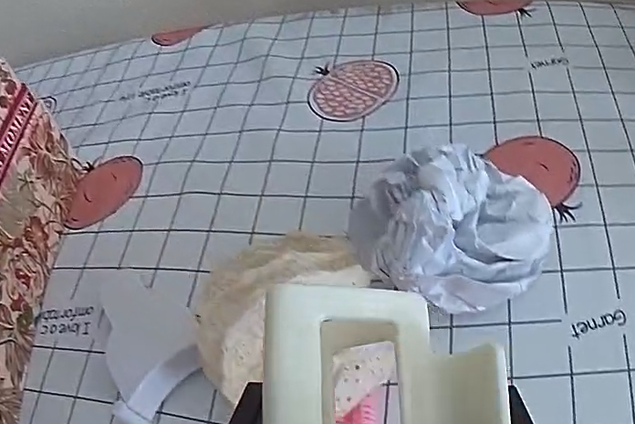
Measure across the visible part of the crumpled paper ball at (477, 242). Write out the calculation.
Actual span ≈ 9.2 cm
Edges: (372, 184), (537, 276)
Apparent span = √((537 − 372)² + (276 − 184)²) = 189 px
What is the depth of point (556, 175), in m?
0.324
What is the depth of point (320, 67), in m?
0.421
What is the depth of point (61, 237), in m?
0.355
